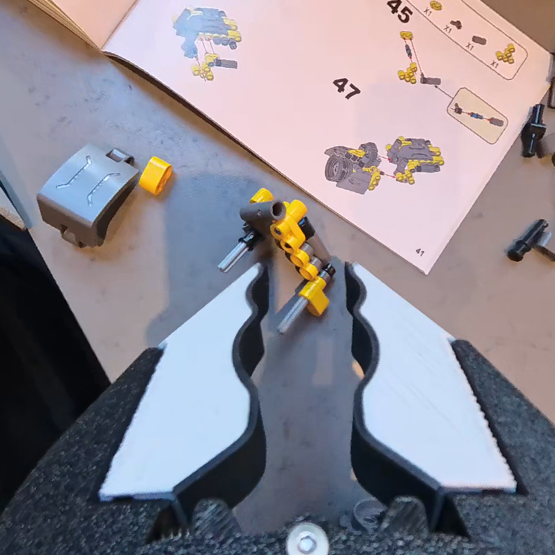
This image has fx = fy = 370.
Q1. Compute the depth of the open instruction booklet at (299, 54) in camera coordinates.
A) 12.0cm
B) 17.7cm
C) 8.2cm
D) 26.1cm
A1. B) 17.7cm

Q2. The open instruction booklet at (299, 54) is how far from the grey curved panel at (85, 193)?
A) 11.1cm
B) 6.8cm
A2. A) 11.1cm

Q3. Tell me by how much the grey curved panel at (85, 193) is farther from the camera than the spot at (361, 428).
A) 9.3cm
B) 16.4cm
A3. A) 9.3cm

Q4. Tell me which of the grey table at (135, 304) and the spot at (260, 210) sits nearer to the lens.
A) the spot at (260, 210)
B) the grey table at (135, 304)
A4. A) the spot at (260, 210)

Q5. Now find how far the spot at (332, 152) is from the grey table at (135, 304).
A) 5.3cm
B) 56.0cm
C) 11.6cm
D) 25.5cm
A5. C) 11.6cm

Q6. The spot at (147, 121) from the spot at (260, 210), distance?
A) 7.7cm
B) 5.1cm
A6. A) 7.7cm

